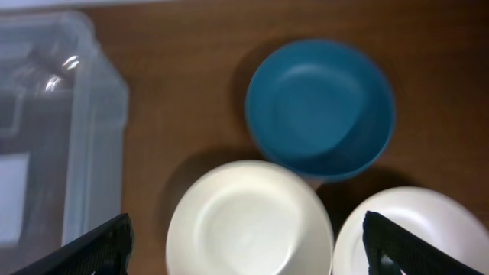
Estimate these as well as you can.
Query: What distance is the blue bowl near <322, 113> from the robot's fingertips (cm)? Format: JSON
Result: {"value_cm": 32.4}
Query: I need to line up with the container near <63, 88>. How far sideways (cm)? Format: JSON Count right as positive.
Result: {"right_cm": -29.4}
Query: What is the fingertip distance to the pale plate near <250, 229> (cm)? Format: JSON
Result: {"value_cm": 26.7}
